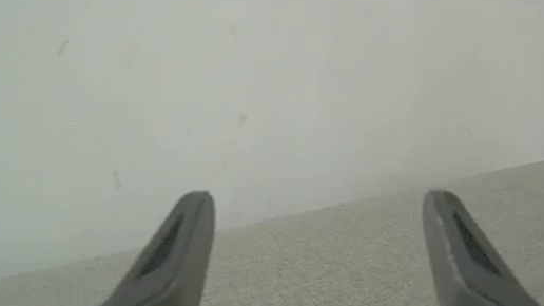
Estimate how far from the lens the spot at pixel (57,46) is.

Estimated at 43.1 cm.

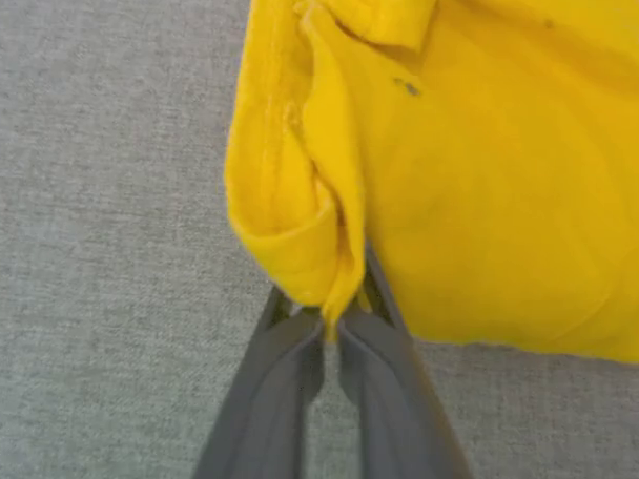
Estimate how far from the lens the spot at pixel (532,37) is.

Estimated at 14.4 cm.

